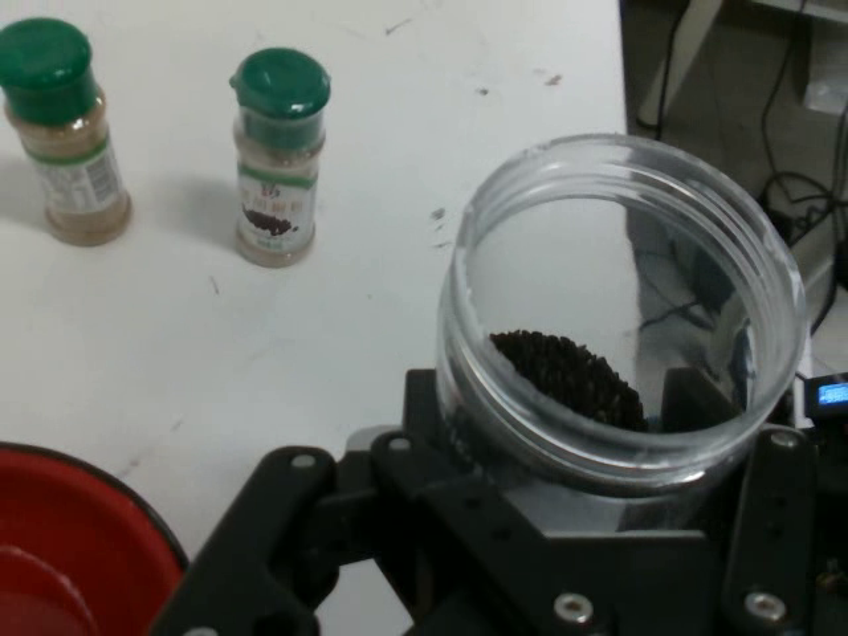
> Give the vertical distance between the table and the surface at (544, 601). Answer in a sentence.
It's 23.5 centimeters up.
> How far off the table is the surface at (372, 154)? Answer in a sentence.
Its height is 0.0 centimeters.
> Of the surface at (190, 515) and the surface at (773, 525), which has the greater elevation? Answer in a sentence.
It's the surface at (773, 525).
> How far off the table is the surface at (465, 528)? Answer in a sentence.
Its height is 22.3 centimeters.
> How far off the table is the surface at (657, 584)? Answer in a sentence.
It's 22.7 centimeters up.
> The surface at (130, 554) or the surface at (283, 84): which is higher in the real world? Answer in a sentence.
The surface at (283, 84) is higher.
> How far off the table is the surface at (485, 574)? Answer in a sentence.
It's 22.8 centimeters up.
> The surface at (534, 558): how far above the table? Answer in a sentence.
Its height is 22.9 centimeters.
